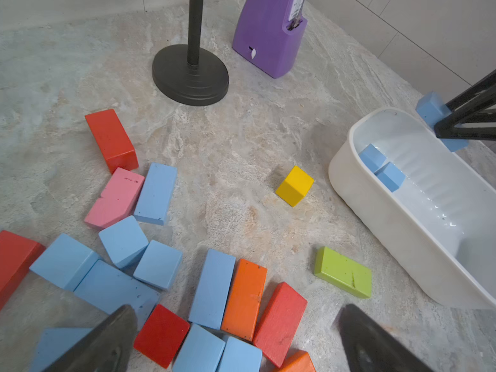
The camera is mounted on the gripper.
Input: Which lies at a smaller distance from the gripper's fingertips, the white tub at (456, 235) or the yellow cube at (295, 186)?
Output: the yellow cube
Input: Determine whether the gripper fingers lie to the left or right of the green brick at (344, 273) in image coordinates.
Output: left
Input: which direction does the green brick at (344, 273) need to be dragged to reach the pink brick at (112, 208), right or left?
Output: left
